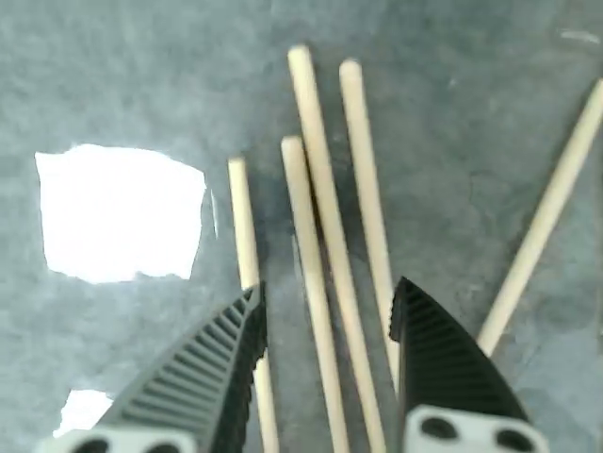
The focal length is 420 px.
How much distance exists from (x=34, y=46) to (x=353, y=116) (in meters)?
0.084

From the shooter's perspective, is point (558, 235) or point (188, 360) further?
point (558, 235)

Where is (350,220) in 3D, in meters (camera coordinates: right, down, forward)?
(0.016, -0.002, 0.130)

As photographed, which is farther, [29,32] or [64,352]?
[64,352]

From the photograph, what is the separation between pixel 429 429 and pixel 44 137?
118 mm

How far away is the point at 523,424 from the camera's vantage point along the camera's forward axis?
2.90 inches

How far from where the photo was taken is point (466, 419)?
0.243 feet

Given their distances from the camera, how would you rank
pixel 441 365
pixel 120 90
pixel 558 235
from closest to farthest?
pixel 441 365, pixel 120 90, pixel 558 235

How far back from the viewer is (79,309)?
13.7 centimetres

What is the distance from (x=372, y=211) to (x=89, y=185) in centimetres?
8.2

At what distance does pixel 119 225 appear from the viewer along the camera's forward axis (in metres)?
0.127

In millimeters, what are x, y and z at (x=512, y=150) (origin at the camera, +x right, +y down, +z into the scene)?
(62, -22, 124)

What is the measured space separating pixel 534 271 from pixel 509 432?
8.3 cm

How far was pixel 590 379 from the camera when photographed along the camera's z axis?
0.521 ft

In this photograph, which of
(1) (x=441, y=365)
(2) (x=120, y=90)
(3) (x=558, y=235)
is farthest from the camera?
(3) (x=558, y=235)

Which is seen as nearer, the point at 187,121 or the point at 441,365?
the point at 441,365

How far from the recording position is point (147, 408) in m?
0.080

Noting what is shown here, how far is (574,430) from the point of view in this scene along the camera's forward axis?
16.9 cm

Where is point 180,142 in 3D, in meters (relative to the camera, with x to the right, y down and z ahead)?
(-0.034, -0.024, 0.119)

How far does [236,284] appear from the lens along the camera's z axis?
13.7cm

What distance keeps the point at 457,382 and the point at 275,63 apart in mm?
88

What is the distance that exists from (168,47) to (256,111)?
0.090ft

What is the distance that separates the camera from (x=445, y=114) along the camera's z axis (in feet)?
0.392
